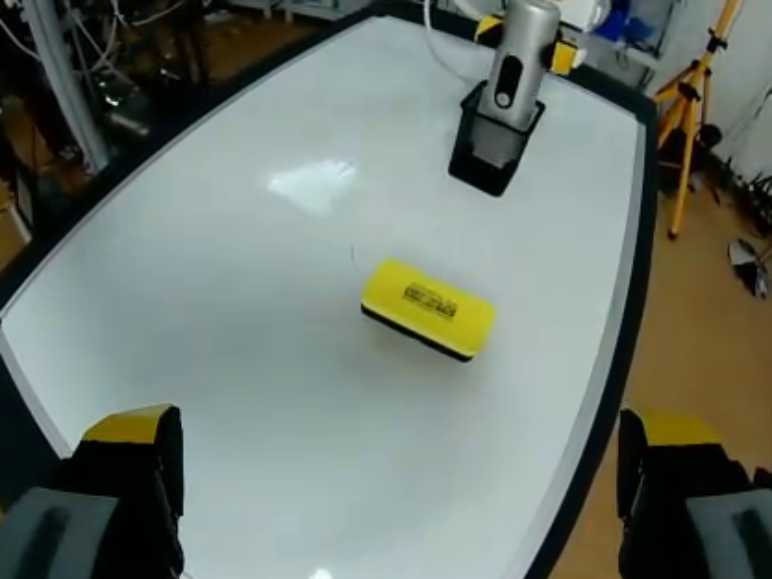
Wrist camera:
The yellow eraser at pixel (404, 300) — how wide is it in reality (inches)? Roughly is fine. ~2 in
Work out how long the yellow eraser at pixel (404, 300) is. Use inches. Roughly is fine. ~4 in
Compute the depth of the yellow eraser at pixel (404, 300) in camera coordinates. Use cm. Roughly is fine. ~32 cm
